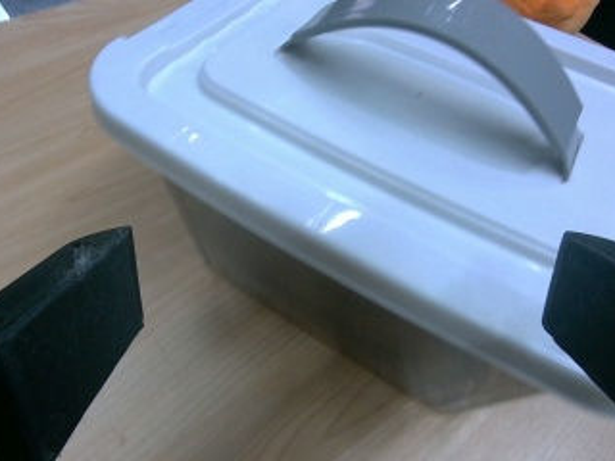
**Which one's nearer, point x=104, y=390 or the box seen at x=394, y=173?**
the box seen at x=394, y=173

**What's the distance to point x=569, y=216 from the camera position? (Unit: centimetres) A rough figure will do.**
about 14 cm

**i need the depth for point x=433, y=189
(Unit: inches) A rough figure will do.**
about 6 in

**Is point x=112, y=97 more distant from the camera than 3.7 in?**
yes

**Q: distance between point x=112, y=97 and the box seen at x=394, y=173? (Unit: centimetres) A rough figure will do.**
about 11 cm

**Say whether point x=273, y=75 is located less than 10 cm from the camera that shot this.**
no

